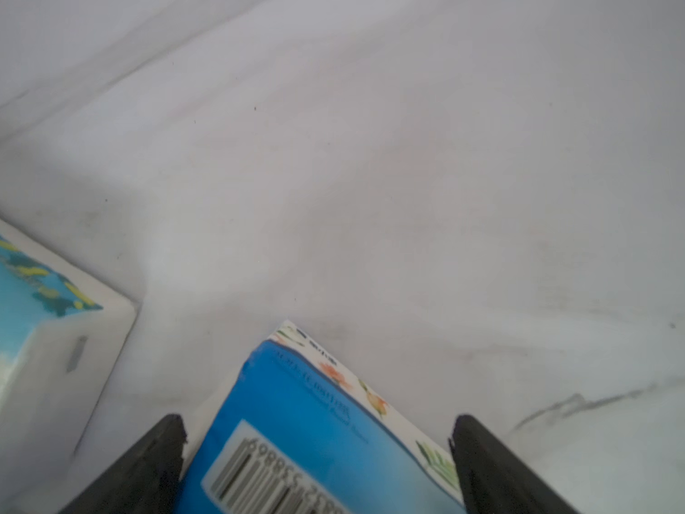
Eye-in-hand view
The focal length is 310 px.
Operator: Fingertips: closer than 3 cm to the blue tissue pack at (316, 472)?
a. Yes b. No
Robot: a
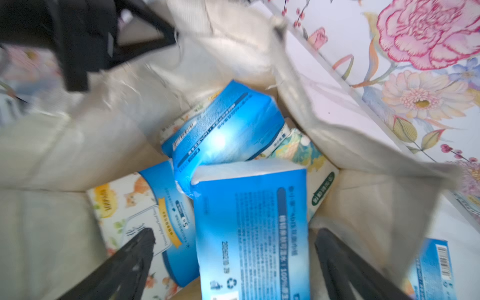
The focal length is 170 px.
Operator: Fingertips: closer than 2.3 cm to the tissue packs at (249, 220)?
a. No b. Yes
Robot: a
